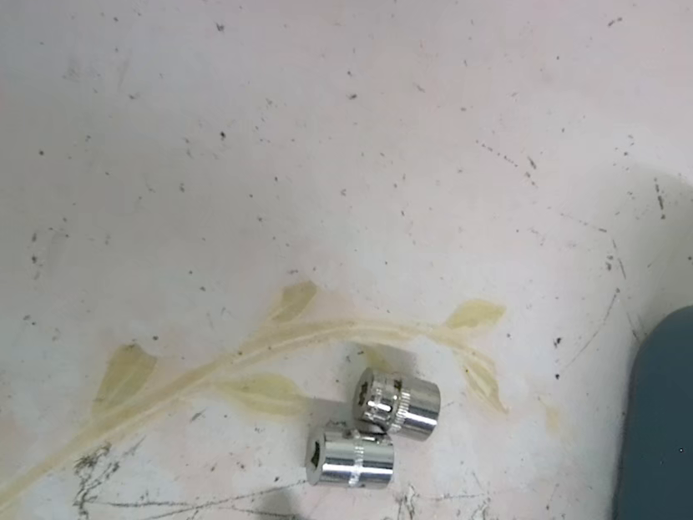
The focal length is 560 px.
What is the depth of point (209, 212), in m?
0.186
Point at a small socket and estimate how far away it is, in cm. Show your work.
Pixel: (396, 401)
Endpoints: (355, 396), (438, 413)
Apparent size = √((438 − 355)² + (413 − 396)²) = 85 px
Actual size ≈ 2.9 cm
Distance from the camera = focal length × actual size ÷ apparent size = 560 × 2.9 ÷ 85 = 19.1 cm
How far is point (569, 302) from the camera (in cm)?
25.0
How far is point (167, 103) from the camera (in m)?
0.184
